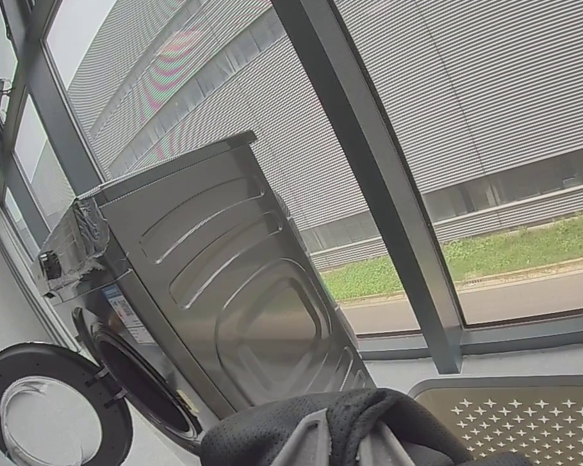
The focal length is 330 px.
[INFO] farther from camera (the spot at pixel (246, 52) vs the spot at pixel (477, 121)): The spot at pixel (246, 52).
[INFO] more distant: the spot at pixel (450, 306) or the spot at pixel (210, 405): The spot at pixel (450, 306).
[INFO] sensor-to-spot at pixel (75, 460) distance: 72.1 cm.
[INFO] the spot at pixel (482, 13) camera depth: 54.0 cm.
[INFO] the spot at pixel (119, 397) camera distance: 80.5 cm.
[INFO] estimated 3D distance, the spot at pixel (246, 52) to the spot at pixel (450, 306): 94.5 cm.
